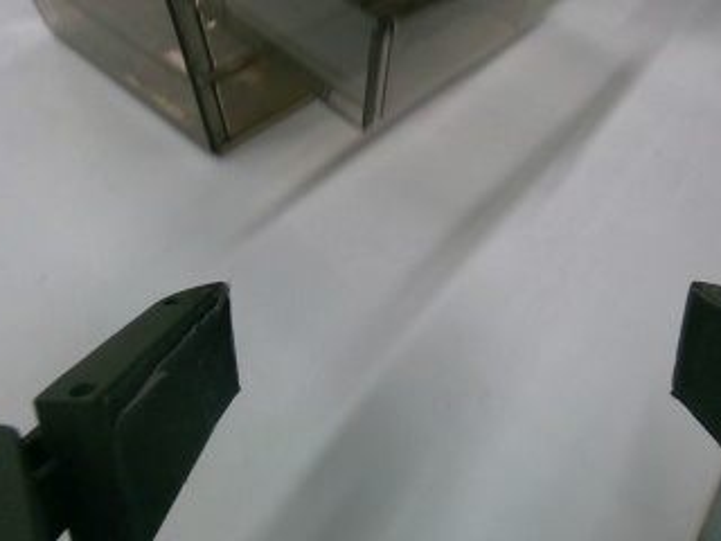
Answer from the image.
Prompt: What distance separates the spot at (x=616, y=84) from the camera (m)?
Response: 0.255m

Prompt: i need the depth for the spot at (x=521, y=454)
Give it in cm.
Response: 14.8cm

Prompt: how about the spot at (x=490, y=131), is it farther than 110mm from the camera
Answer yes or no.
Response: Yes

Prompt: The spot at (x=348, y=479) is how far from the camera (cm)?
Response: 14.5cm

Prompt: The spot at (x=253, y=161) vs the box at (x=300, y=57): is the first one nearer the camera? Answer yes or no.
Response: No

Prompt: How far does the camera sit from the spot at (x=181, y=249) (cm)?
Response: 19.0cm

